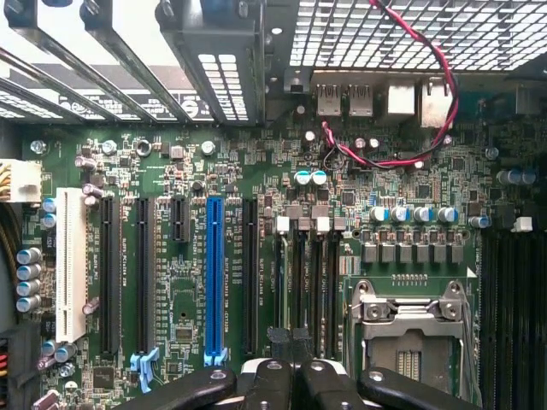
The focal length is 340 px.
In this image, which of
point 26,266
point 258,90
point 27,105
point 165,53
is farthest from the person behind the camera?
point 26,266

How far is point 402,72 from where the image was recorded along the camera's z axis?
0.167m

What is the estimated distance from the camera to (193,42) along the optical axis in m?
0.096

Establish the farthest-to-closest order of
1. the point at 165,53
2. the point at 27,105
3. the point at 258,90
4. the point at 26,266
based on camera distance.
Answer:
the point at 26,266
the point at 27,105
the point at 258,90
the point at 165,53

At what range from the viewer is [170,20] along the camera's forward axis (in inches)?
3.55

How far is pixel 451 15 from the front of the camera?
117 millimetres

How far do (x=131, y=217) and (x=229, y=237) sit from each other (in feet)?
0.196

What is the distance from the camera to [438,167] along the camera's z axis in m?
0.203

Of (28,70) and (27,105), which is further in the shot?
(27,105)

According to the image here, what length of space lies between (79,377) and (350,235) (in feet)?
0.602

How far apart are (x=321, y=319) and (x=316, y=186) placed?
0.260 feet

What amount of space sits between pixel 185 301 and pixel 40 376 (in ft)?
0.319

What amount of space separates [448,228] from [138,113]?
0.190 meters

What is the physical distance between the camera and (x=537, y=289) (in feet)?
0.665

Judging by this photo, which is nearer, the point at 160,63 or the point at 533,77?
the point at 160,63

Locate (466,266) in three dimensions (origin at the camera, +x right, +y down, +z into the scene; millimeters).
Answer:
(118, 35, 204)

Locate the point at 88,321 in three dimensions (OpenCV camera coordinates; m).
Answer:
(-0.110, 0.067, 0.199)

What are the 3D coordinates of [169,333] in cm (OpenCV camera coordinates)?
(-6.2, 7.5, 20.0)

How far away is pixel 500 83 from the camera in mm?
177

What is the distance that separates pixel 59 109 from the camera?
0.565ft

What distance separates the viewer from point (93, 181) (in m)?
0.195

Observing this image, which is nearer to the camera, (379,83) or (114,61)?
(114,61)

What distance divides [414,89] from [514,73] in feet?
0.159
